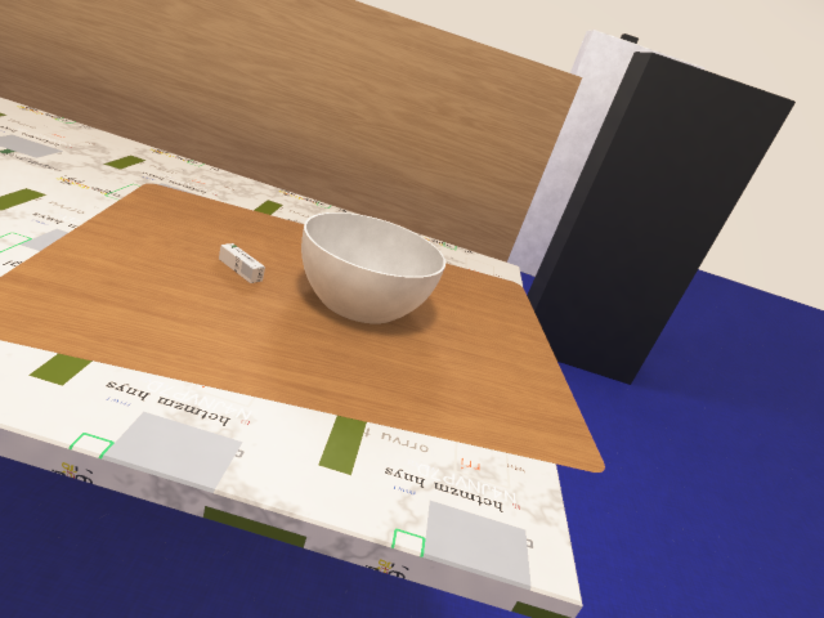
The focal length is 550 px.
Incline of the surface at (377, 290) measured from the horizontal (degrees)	81 degrees
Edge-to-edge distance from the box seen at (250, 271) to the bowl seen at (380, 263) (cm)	4 cm
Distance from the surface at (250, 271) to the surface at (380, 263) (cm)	17 cm
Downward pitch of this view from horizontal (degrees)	26 degrees
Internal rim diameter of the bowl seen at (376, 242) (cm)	16 cm
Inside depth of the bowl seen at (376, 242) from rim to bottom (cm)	8 cm
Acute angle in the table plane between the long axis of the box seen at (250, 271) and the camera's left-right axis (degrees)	39 degrees
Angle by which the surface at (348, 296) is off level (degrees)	69 degrees
